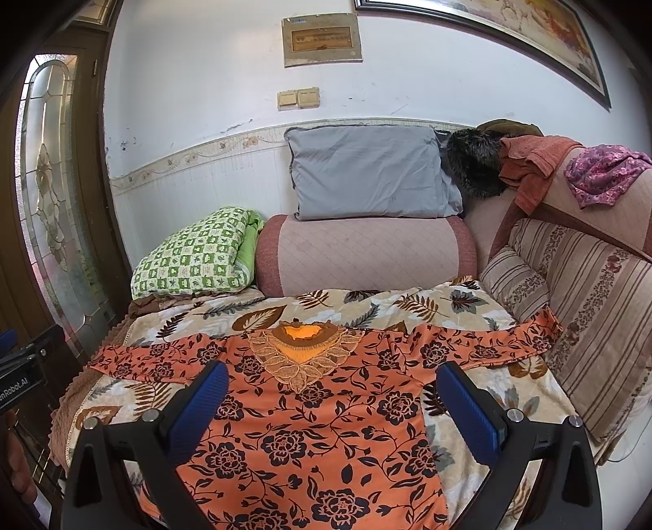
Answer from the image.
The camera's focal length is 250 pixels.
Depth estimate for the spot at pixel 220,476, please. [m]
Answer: Approximately 0.293 metres
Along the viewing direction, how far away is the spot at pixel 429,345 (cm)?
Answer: Approximately 52.5 centimetres
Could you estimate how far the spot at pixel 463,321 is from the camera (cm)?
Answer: Approximately 60.9 centimetres
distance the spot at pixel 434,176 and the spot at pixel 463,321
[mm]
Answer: Approximately 565 millimetres
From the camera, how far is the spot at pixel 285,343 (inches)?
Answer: Approximately 23.9 inches
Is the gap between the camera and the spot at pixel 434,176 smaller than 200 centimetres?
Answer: Yes
